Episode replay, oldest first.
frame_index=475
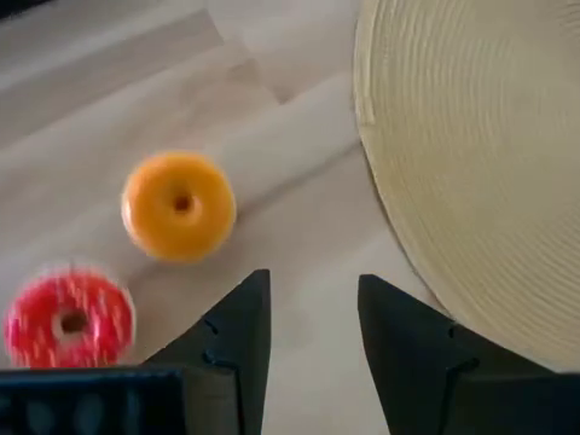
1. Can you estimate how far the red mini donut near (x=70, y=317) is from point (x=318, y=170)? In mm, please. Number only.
128
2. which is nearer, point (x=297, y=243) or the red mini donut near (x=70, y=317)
red mini donut near (x=70, y=317)
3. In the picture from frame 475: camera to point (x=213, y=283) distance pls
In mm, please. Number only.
182
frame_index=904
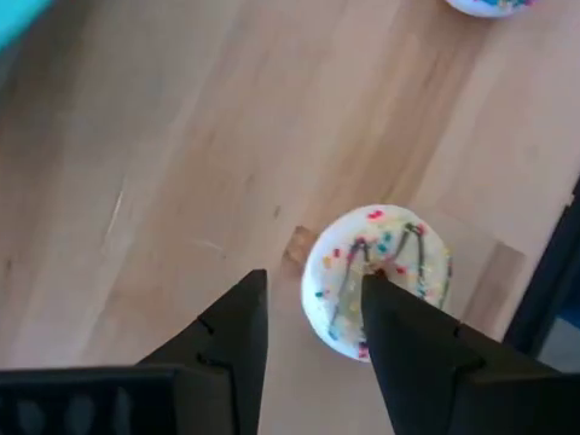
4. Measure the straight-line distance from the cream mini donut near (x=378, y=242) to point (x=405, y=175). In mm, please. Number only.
31
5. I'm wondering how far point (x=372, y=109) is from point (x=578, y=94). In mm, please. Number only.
81
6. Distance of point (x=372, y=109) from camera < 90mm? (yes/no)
no
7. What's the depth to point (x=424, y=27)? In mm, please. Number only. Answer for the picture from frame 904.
125
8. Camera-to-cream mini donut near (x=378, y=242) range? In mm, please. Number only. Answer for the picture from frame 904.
107
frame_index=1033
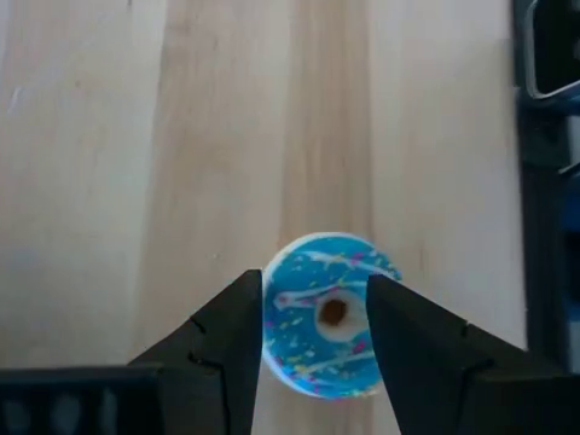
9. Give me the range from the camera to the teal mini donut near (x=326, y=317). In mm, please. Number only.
108
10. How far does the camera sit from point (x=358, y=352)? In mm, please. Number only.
108
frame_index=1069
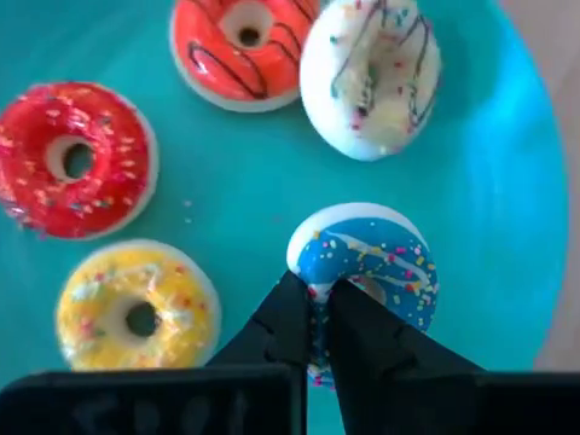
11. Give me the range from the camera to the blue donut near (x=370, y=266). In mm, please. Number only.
100
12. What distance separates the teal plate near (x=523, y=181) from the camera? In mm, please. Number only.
122
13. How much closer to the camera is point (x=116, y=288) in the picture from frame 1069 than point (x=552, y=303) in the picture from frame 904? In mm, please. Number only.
34
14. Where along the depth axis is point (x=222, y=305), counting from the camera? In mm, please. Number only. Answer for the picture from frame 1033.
81
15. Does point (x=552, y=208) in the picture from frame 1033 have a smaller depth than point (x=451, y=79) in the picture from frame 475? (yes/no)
yes
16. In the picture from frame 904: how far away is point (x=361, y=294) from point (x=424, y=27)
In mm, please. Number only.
87
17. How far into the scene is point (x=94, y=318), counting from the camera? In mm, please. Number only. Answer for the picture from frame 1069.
112
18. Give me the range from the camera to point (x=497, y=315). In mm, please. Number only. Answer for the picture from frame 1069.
122
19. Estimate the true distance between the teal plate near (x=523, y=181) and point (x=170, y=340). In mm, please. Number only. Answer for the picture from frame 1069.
117
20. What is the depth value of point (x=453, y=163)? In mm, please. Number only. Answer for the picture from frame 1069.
133
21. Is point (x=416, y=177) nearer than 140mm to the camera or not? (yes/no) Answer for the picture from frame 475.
no
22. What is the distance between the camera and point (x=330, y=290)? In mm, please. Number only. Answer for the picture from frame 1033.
109
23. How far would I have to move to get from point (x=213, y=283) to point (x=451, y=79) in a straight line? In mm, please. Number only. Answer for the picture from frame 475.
171
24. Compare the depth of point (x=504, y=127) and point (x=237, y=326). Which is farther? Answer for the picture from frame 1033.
point (x=504, y=127)
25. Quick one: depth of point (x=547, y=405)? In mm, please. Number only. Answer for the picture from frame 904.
45
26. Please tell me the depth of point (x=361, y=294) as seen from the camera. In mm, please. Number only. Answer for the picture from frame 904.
106
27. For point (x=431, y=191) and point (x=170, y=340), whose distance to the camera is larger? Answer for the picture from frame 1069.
point (x=431, y=191)
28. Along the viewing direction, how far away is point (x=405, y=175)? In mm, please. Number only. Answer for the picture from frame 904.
127
